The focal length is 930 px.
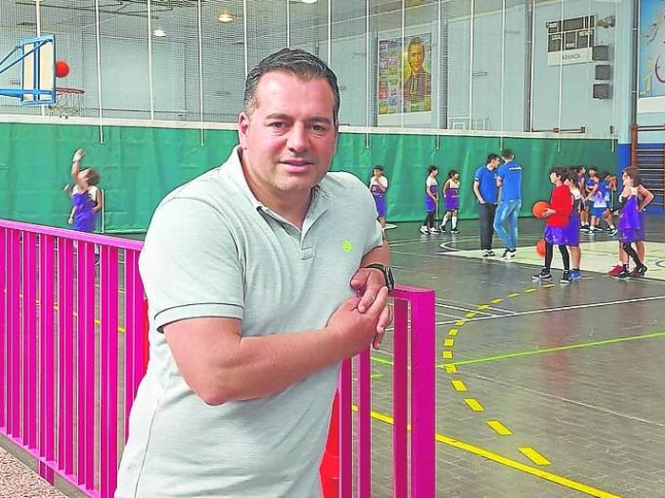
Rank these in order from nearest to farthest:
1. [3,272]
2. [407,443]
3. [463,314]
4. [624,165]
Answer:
[407,443] → [3,272] → [463,314] → [624,165]

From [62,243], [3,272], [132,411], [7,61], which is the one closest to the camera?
[132,411]

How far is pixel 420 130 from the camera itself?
27.5 metres

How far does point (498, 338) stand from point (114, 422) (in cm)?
635

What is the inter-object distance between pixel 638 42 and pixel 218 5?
1491 centimetres

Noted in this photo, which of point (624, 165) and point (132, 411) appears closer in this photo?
point (132, 411)

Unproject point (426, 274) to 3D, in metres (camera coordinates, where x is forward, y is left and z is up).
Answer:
(15.36, -1.55, -0.42)

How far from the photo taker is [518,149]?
2930 centimetres

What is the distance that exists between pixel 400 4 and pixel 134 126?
8991 mm

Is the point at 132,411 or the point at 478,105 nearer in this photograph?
the point at 132,411

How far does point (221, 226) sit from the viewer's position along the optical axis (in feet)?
6.40

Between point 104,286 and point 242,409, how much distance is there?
2.35 m

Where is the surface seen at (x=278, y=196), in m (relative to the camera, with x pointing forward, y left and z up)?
(2.08, 0.12, 0.12)

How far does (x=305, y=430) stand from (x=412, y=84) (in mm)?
25834

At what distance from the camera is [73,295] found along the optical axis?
463 cm

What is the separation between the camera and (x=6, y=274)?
5515 mm

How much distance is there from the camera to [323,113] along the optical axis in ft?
6.71

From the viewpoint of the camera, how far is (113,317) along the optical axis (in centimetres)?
420

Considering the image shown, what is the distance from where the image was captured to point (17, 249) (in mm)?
5347

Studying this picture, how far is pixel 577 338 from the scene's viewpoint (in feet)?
32.4

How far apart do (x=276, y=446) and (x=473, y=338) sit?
7.96 m

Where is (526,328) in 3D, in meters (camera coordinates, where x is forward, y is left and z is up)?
(10.48, -2.18, -0.89)

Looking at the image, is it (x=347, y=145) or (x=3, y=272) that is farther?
(x=347, y=145)
